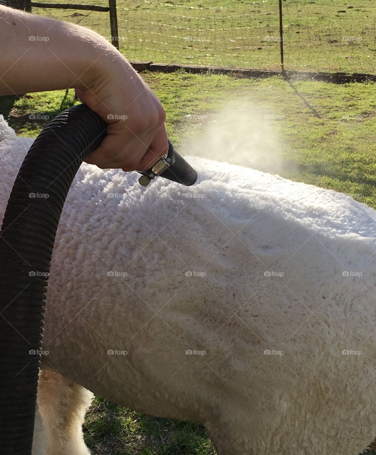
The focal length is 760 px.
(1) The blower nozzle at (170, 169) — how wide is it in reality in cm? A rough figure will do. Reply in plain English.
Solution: Somewhere near 4 cm.
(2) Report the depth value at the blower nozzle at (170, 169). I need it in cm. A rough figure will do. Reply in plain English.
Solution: Maybe 76 cm.
